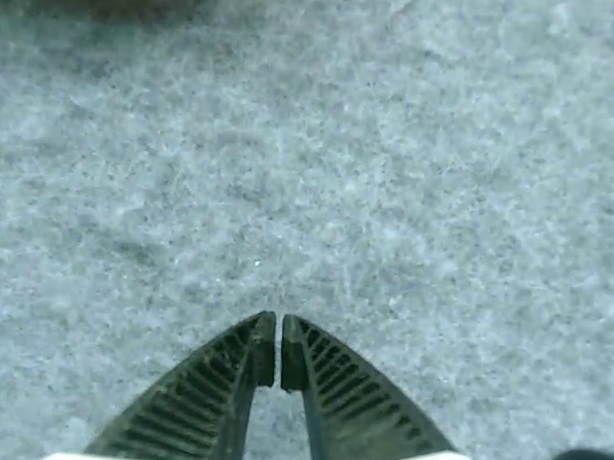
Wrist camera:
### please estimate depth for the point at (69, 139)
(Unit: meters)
Around 0.152 m.

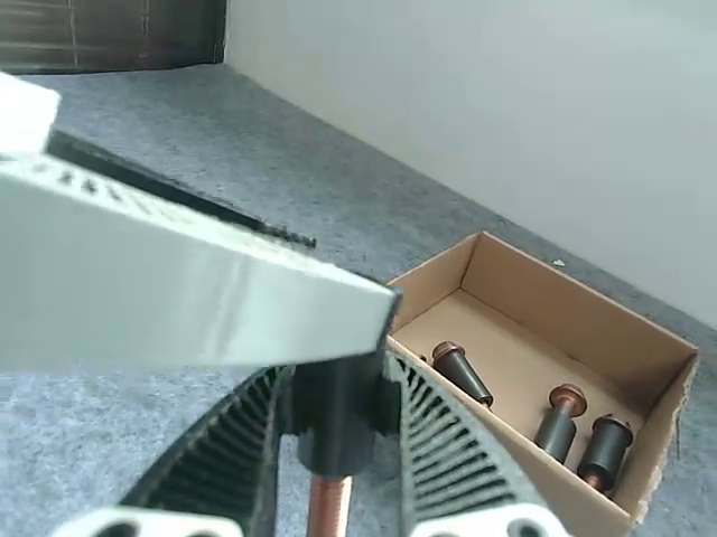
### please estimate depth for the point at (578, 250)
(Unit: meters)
Around 0.473 m.

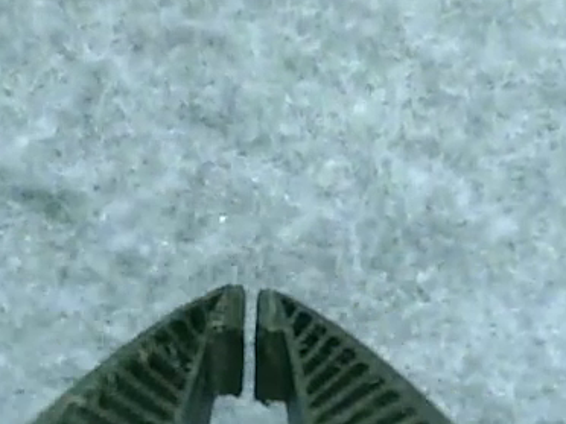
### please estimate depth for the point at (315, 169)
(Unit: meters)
Around 0.142 m.

